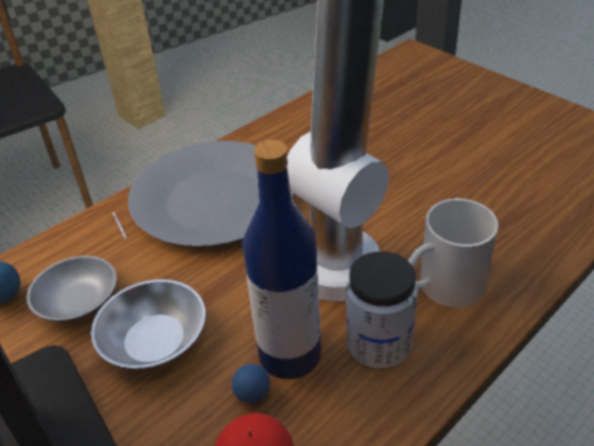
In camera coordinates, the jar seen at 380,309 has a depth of 27.4 in.
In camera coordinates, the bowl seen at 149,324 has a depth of 32.8 in.
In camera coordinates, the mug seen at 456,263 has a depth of 30.6 in.
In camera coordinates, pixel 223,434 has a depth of 25.5 in.
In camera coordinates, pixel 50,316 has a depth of 33.1 in.
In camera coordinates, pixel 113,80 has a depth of 108.9 in.
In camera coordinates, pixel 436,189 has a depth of 39.6 in.
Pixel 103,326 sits 31.8 in from the camera.
